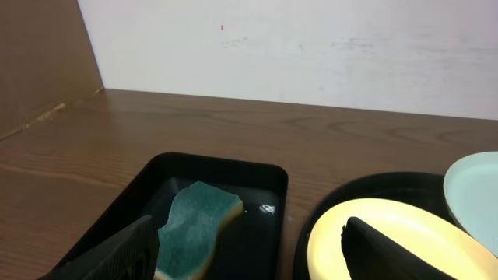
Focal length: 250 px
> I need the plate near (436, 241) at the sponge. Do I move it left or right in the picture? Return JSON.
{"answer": "left"}
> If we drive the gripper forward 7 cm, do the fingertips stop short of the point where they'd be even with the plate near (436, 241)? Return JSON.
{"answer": true}
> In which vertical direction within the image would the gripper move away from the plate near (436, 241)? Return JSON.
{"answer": "up"}
